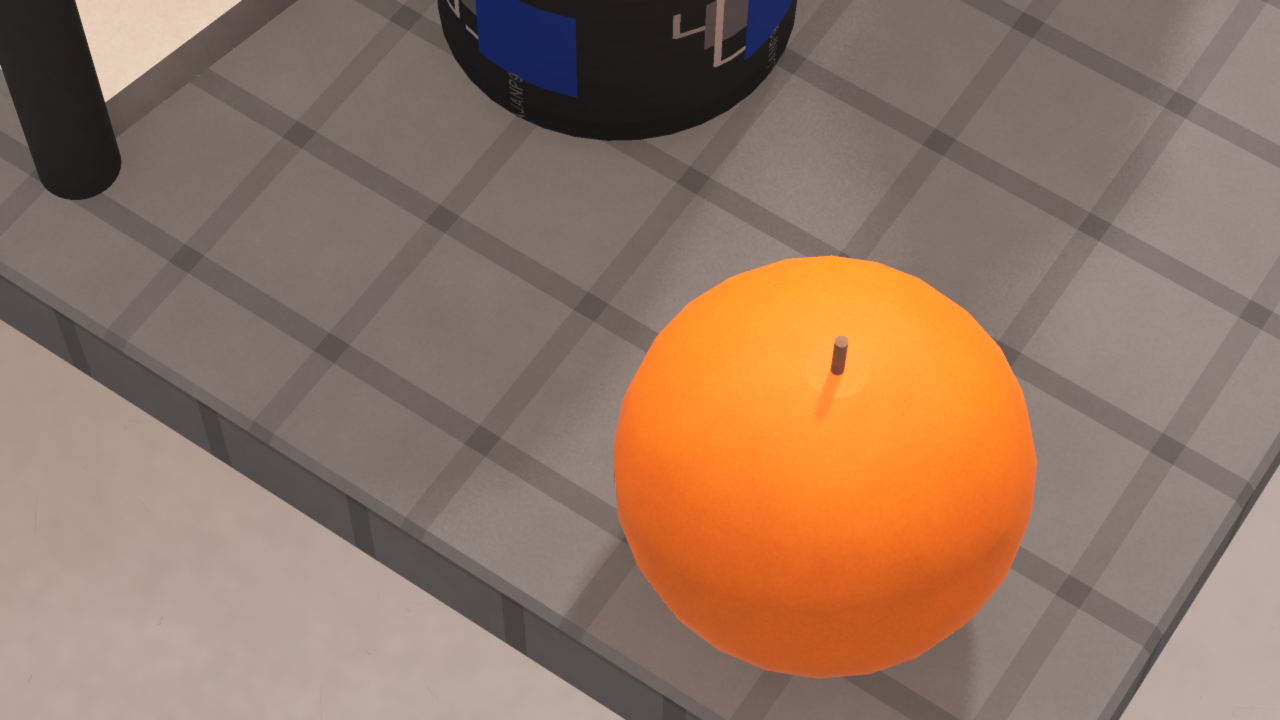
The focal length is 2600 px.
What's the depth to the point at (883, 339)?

478 millimetres.

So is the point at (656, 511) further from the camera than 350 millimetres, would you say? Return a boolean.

True

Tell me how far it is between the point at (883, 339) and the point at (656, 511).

53 millimetres.

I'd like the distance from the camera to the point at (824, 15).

608 millimetres.

